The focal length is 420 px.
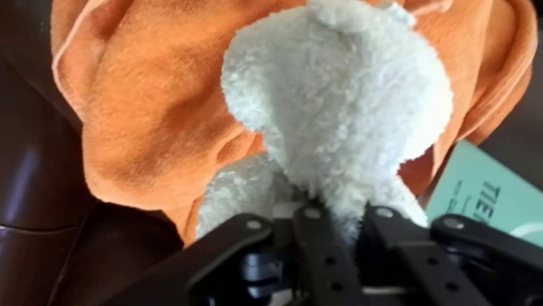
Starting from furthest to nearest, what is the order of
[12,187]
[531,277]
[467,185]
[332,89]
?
[12,187] → [467,185] → [332,89] → [531,277]

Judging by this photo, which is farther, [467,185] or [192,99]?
[467,185]

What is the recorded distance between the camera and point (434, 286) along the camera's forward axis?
0.091 m

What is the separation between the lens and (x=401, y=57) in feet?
0.470

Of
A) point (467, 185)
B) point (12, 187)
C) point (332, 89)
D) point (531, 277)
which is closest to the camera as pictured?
point (531, 277)

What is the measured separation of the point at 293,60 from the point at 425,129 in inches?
2.03

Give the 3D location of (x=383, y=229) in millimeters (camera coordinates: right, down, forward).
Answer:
(31, 22, 120)

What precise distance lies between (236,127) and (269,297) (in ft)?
0.503

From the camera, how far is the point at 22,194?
42.3 cm

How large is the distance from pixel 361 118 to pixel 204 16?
16.3 centimetres

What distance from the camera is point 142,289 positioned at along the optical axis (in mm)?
92

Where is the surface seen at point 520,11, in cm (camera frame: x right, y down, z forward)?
(20.2, -11.6, 35.3)

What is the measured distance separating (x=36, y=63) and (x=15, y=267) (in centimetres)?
22.9

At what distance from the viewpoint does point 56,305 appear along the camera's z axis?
0.586 meters

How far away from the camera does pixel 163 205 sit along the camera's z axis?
0.331 m

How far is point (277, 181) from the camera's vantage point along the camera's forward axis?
0.504 feet

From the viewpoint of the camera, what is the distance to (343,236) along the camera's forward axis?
0.441 ft

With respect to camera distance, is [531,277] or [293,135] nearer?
[531,277]

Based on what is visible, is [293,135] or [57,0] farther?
[57,0]

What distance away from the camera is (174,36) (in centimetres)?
27.1

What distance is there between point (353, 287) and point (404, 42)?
0.302ft

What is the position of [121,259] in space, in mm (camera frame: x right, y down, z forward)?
(-227, 161, 620)

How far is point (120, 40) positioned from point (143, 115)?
2.25 inches
